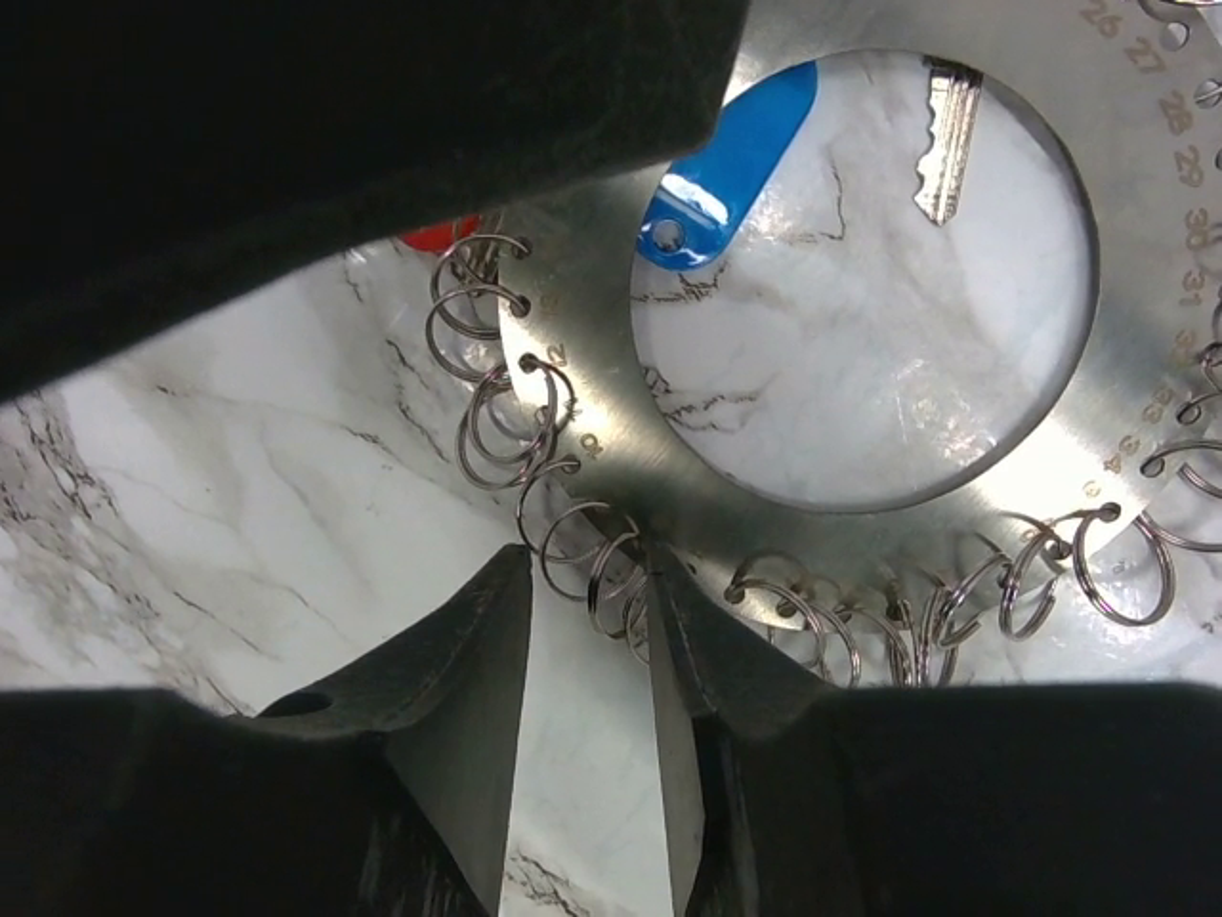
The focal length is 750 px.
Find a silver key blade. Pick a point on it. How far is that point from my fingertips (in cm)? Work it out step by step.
Where the fingertips would meet: pixel (585, 562), depth: about 14.9 cm
Silver key blade: pixel (946, 134), depth: about 13.9 cm
Ahead = object depth - fingertip depth = 13.9 - 14.9 = -1.0 cm
Right of the fingertips: about 6.8 cm
Down from the fingertips: about -8.1 cm
Distance = sqrt(ahead^2 + right^2 + down^2) = sqrt((-1.0)^2 + 6.8^2 + (-8.1)^2) = 10.6 cm
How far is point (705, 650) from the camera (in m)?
0.090
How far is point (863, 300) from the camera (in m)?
0.148
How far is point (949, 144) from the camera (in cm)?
13.9
